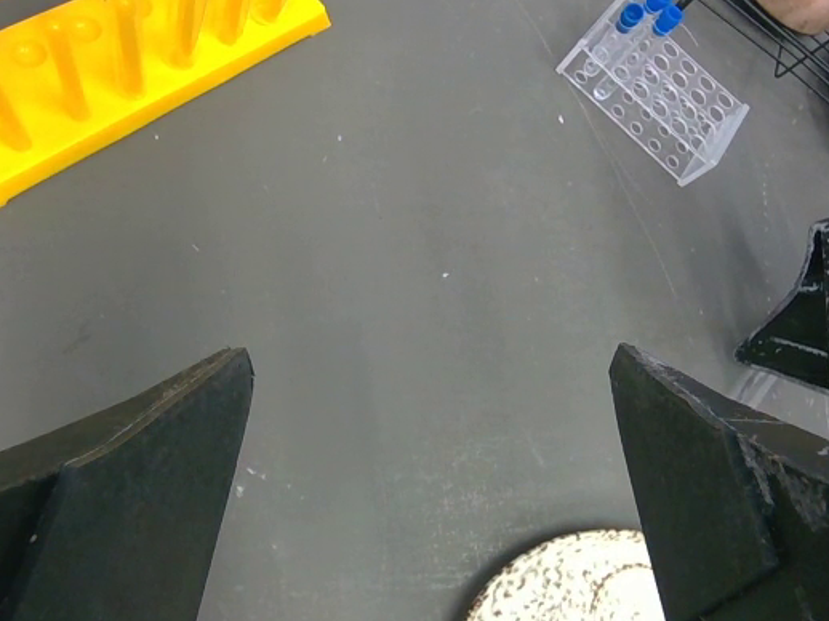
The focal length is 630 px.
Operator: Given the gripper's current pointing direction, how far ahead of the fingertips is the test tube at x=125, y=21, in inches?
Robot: 7.7
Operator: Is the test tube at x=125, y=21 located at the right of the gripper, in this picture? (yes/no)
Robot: no
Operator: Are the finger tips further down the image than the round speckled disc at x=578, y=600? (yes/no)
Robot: no
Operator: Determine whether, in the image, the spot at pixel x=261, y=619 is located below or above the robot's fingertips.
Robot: below
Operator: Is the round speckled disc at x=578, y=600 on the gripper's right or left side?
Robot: right
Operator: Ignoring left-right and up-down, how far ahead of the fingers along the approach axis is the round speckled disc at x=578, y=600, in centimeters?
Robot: 0.6
